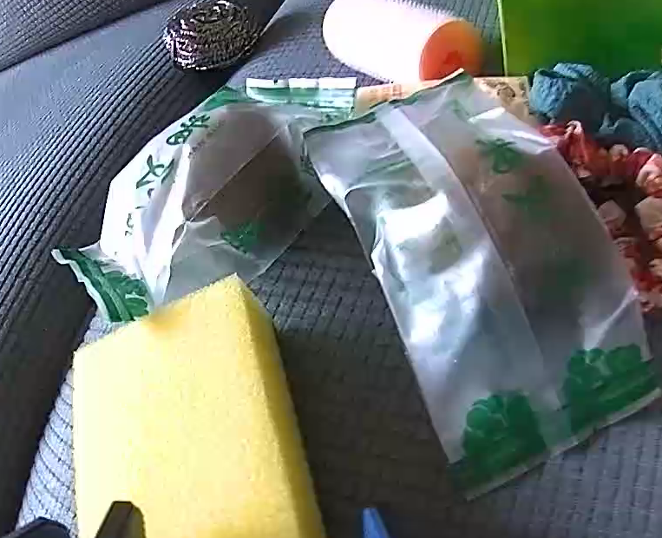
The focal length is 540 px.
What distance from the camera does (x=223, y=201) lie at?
16.5cm

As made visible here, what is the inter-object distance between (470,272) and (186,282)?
3.39 inches

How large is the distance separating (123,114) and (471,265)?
0.847 ft

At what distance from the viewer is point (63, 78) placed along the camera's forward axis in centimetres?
38.1

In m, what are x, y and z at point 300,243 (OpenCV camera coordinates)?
(-0.011, -0.009, 0.196)

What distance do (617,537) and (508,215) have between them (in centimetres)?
8.6

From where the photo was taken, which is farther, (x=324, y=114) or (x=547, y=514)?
(x=324, y=114)

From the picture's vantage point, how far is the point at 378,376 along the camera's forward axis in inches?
6.13

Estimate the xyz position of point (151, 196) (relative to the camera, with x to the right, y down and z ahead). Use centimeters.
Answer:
(-5.9, -2.6, 17.1)

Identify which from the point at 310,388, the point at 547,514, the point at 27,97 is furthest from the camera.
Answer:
the point at 27,97

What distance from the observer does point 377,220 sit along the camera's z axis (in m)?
0.15

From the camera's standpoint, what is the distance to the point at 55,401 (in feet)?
0.71

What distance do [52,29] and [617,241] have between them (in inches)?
19.83

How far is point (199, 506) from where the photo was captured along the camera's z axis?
0.12 meters

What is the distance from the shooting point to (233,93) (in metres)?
0.20

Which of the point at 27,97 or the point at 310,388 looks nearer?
the point at 310,388

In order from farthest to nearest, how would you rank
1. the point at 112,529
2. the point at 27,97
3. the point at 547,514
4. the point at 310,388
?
the point at 27,97 → the point at 310,388 → the point at 547,514 → the point at 112,529

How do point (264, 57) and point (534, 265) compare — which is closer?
point (534, 265)

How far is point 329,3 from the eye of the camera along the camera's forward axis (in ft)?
1.11

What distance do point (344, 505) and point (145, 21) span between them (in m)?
0.42

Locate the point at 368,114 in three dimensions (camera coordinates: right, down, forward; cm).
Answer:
(1.4, -5.5, 18.5)

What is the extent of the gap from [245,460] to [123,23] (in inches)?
17.23

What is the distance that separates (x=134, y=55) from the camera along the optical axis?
1.171ft
